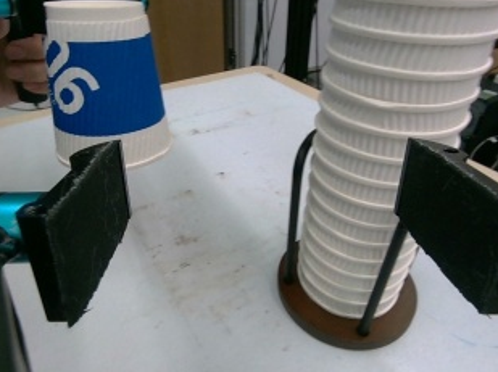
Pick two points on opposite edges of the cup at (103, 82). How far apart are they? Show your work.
Real size ≈ 6.1 cm
Endpoints: (51, 89), (156, 76)
Size in the image = sqrt((156 - 51)^2 + (89 - 76)^2) = 106 px
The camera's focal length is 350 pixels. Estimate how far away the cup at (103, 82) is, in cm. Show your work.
Depth = focal length * real size / size in the image = 350 * 6.1 / 106 = 20.1 cm
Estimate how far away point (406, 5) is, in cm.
14.1
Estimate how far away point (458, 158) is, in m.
0.089
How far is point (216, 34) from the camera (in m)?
1.907
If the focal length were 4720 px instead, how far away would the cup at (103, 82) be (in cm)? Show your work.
Depth = focal length * real size / size in the image = 4720 * 6.1 / 106 = 271.6 cm
